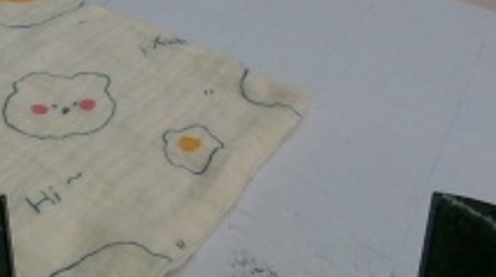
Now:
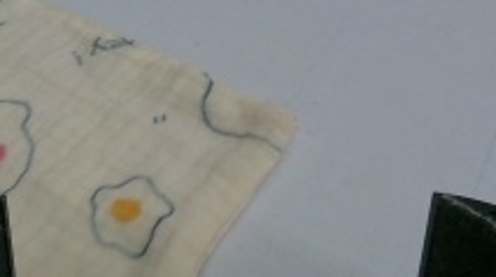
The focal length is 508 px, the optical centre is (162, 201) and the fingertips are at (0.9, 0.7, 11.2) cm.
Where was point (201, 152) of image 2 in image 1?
[241, 113]
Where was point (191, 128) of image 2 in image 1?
[232, 99]
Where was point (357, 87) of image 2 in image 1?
[354, 81]
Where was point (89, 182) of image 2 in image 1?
[160, 126]
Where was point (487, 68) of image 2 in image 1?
[449, 78]
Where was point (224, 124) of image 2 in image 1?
[257, 97]
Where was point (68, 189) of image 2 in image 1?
[145, 130]
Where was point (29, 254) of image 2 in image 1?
[120, 167]
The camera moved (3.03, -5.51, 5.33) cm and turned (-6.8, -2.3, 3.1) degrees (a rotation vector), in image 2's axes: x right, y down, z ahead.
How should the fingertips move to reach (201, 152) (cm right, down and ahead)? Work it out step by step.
In image 1: (241, 113)
Lens distortion: small
With the camera's turn undone = (241, 113) rotated by (6.8, 2.3, -3.1) degrees = (258, 44)
Disparity in y = 44 - 152 = -108 px
Pixels from centre = 44 - 201 = -157 px
Depth = (focal length · move down - pixels from centre · move ahead) / disparity = (508 · (-5.51) - (-157) · 5.33) / (-108) = (-2799.08 - (-836.81)) / (-108) = -1962.27 / (-108) = 18.2 cm
Right of the camera = (x - centre x) · depth / focal length = (201 - 162) · 18.2 / 508 = 1.4 cm
Down from the camera = (y - centre y) · depth / focal length = (152 - 201) · 18.2 / 508 = -1.8 cm
From the fingertips = (right, down, depth) - fingertips = (1.4, -1.8, 18.2) - (0.9, 0.7, 11.2) = (0.5, -2.5, 7.0) cm
Would closing now pinch that exact spot? no
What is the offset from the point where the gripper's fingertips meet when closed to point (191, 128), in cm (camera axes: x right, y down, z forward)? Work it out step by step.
In image 1: (232, 99)
Lens distortion: small
With the camera's turn undone = (232, 99) rotated by (6.8, 2.3, -3.1) degrees = (248, 29)
Disparity in y = 29 - 128 = -99 px
Pixels from centre = 29 - 201 = -172 px
Depth = (focal length · move down - pixels from centre · move ahead) / disparity = (508 · (-5.51) - (-172) · 5.33) / (-99) = (-2799.08 - (-916.76)) / (-99) = -1882.32 / (-99) = 19.0 cm
Right of the camera = (x - centre x) · depth / focal length = (191 - 162) · 19.0 / 508 = 1.1 cm
Down from the camera = (y - centre y) · depth / focal length = (128 - 201) · 19.0 / 508 = -2.7 cm
From the fingertips = (right, down, depth) - fingertips = (1.1, -2.7, 19.0) - (0.9, 0.7, 11.2) = (0.2, -3.4, 7.8) cm
Would closing now pinch that exact spot? no
